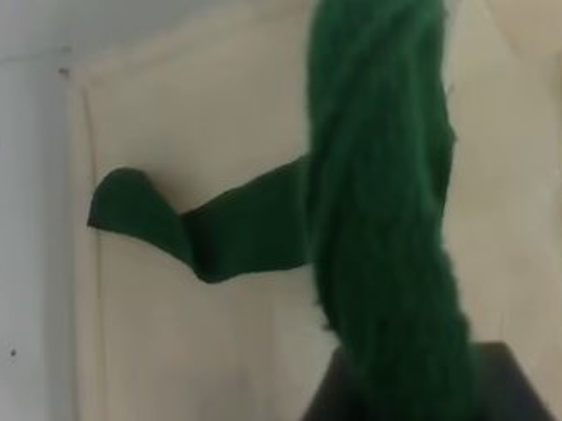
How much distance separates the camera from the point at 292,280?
1.491ft

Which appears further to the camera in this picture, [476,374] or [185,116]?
[185,116]

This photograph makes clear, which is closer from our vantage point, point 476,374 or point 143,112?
point 476,374

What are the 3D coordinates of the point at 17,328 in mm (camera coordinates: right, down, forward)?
(-115, 52, 475)

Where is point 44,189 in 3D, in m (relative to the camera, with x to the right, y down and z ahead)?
(-0.106, -0.010, 0.485)

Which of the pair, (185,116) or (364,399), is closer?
(364,399)

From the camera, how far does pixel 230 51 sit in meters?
0.480

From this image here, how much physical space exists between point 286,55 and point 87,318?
0.481 feet

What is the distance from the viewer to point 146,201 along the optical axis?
454mm

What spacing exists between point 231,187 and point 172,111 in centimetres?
5.1

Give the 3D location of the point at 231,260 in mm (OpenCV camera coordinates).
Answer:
(-21, 21, 444)

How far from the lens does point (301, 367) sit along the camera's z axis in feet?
1.474

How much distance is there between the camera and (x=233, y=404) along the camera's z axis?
0.454m

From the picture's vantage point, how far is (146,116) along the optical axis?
0.485 m

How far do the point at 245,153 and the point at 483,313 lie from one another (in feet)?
0.414

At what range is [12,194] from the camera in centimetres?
48.5

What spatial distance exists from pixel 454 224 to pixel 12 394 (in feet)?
0.676

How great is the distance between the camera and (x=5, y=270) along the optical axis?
0.480 meters

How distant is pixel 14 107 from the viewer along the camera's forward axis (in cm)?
49.2

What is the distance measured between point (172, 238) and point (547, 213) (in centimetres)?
16.4
